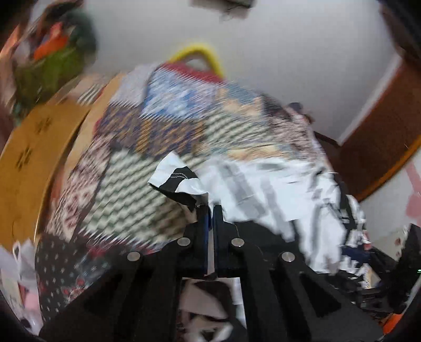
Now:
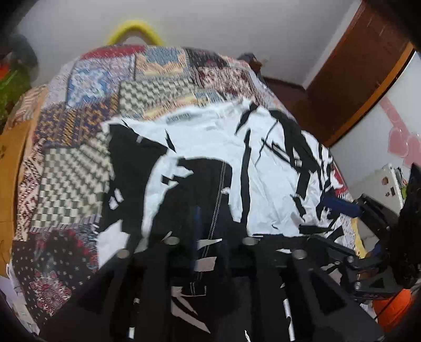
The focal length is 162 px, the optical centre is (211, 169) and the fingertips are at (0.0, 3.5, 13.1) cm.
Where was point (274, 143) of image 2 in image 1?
[333, 203]
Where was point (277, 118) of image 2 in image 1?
[337, 183]
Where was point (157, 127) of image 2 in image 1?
[252, 171]
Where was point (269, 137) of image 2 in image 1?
[331, 197]
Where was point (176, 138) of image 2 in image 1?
[267, 186]
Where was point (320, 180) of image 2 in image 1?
[356, 235]
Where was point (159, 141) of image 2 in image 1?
[254, 185]
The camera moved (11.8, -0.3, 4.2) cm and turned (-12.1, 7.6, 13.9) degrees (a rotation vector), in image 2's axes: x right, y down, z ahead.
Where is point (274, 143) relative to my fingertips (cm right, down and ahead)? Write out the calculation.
Match in image 1: (333, 203)
Lens distortion: too large to triangulate
Depth by eye ≈ 28.3 cm
Right of the camera ≈ 11.8 cm
Down from the camera ≈ -4.9 cm
Offset = (right, down, depth) - fingertips = (11.8, -4.9, 28.3) - (0.0, 3.5, 13.1) = (11.8, -8.4, 15.2) cm
If I closed now, would that point be between the fingertips? no
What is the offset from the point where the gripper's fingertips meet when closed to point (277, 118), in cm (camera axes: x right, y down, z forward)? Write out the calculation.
Match in image 1: (337, 183)
Lens distortion: too large to triangulate
Depth by eye ≈ 31.0 cm
Right of the camera ≈ 14.0 cm
Down from the camera ≈ -10.8 cm
Offset = (right, down, depth) - fingertips = (14.0, -10.8, 31.0) - (0.0, 3.5, 13.1) = (14.0, -14.3, 17.9) cm
If I closed now, would that point be between the fingertips? no
